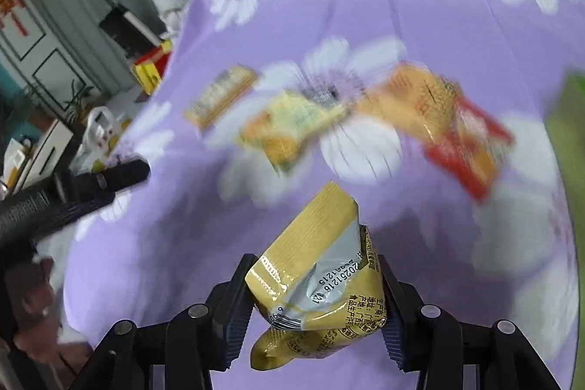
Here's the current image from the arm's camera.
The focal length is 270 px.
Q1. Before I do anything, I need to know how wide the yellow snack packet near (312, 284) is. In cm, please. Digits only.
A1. 4.6

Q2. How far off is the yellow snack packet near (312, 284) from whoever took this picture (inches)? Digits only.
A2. 3.3

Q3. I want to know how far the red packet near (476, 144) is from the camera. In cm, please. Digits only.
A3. 17.8

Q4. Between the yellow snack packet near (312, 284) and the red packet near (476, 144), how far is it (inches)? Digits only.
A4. 6.7

